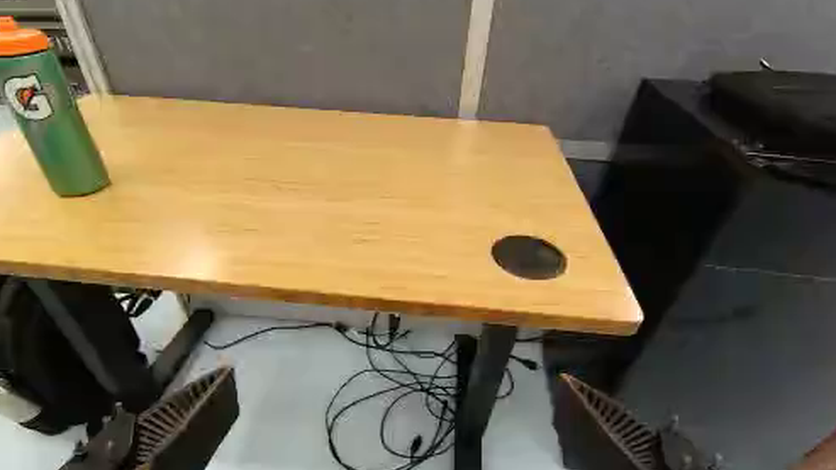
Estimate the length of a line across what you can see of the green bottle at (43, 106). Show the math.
Actual size: about 7.2 cm
Edge pixels: (18, 118), (70, 94)
Size in the image = sqrt((70 - 18)^2 + (118 - 94)^2) = 57 px
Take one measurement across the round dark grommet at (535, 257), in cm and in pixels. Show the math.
Actual size: about 9.1 cm
Edge pixels: (494, 257), (563, 257)
Size in the image = 563 - 494 = 69 px
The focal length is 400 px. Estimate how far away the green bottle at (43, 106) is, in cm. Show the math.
Distance from the camera = focal length * actual size / size in the image = 400 * 7.2 / 57 = 50.5 cm
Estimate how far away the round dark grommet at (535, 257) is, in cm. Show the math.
Distance from the camera = focal length * actual size / size in the image = 400 * 9.1 / 69 = 52.8 cm
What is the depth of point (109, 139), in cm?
75.0
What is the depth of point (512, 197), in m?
0.636
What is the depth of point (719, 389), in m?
0.748
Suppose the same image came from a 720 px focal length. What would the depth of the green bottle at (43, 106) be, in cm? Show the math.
Distance from the camera = focal length * actual size / size in the image = 720 * 7.2 / 57 = 90.9 cm
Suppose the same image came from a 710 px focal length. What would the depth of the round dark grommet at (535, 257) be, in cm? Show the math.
Distance from the camera = focal length * actual size / size in the image = 710 * 9.1 / 69 = 93.6 cm
